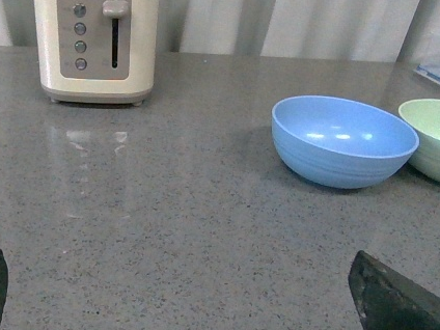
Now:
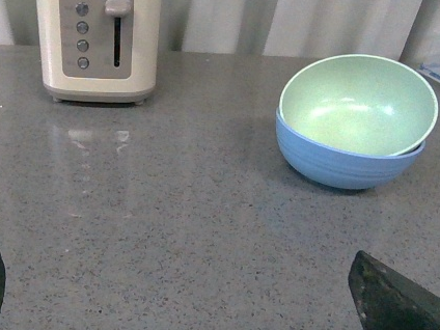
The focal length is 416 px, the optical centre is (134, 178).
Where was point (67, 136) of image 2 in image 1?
[65, 137]
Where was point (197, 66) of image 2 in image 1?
[195, 67]
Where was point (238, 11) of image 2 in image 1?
[235, 12]
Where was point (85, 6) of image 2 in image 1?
[83, 7]
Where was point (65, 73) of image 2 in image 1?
[63, 74]
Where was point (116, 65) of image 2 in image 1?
[114, 67]
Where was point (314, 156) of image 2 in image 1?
[312, 156]
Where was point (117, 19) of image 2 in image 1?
[115, 20]
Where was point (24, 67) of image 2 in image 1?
[22, 69]
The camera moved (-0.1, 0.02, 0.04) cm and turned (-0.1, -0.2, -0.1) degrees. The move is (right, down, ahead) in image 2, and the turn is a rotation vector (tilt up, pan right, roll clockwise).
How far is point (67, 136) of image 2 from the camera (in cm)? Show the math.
Match in image 1: (65, 137)
Lens distortion: small
Without the rotation = (65, 137) rotated by (0.1, 0.2, 0.1) degrees = (67, 136)
Parallax in x = 67 - 67 = 0 px, too small to triangulate
Depth by eye ≈ 47.9 cm
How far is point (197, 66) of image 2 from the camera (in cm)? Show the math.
Match in image 1: (195, 67)
Lens distortion: small
Without the rotation = (195, 67) rotated by (0.1, 0.2, 0.1) degrees = (197, 66)
Parallax in x = 197 - 197 = 0 px, too small to triangulate
Depth by eye ≈ 72.9 cm
